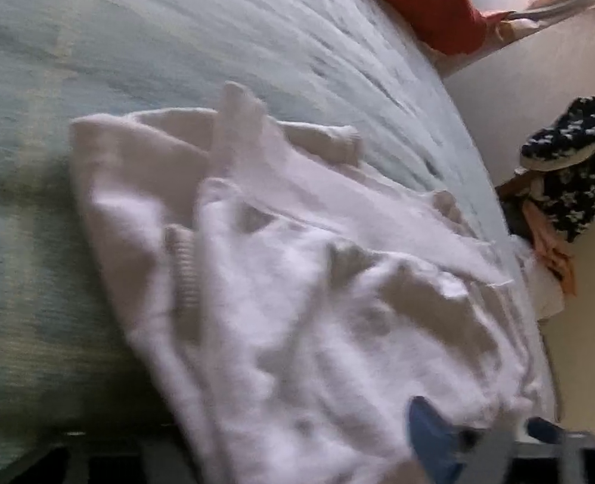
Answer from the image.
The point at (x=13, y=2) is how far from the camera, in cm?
Its depth is about 11.7 centimetres.
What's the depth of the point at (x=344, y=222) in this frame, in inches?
Estimated at 7.9 inches.
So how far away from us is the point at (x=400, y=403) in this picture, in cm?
17.3 centimetres or so.
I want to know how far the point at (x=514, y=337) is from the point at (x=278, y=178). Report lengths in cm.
Looks like 30.9 centimetres.
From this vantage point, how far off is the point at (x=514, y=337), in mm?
Maybe 371 millimetres.
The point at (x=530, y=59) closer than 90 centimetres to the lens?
no
